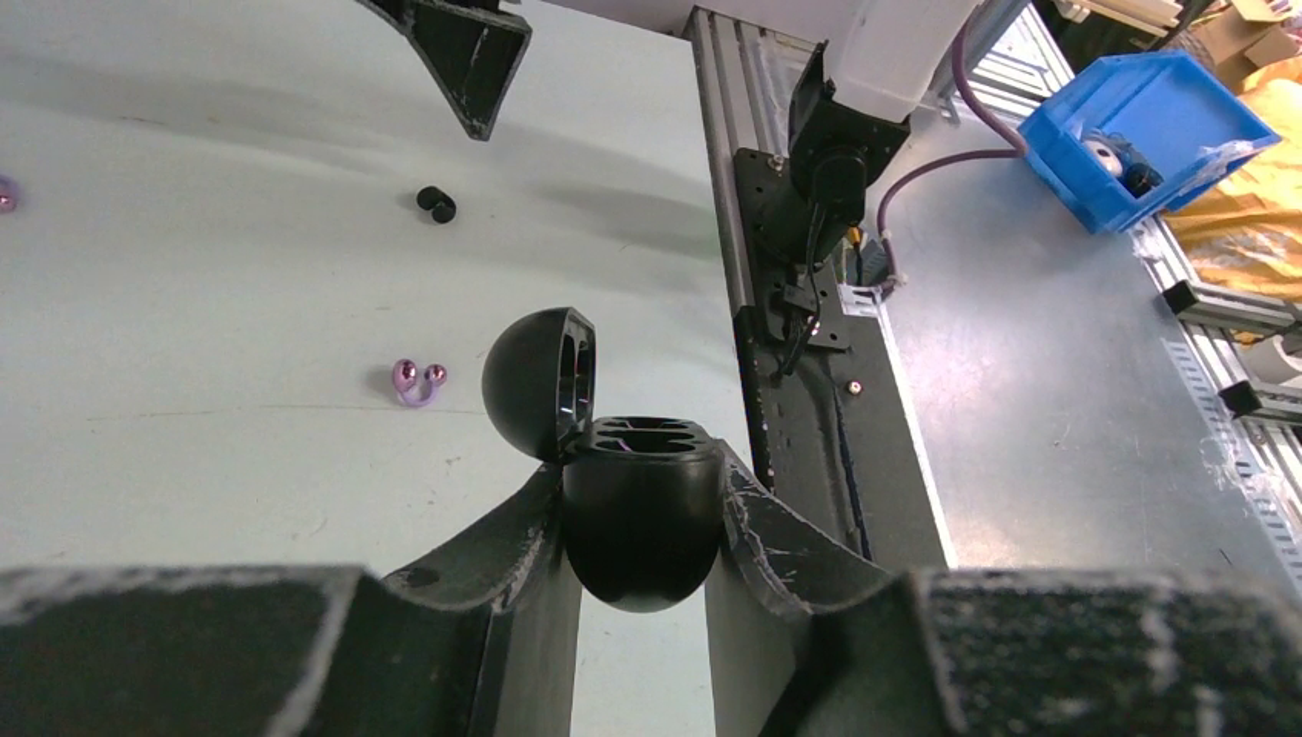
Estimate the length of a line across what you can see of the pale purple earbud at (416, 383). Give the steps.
Physical span ~ 2.7 cm
Edge pixels: (393, 383), (444, 383)
Span in pixels = 444 - 393 = 51 px
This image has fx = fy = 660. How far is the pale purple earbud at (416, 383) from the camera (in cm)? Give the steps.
Depth = focal length * physical span / span in pixels = 660 * 2.7 / 51 = 34.9 cm
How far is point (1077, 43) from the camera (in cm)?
117.3
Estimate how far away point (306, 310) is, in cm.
37.8
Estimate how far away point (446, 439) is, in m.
0.367
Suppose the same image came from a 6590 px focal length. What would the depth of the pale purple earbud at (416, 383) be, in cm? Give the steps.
Depth = focal length * physical span / span in pixels = 6590 * 2.7 / 51 = 348.9 cm
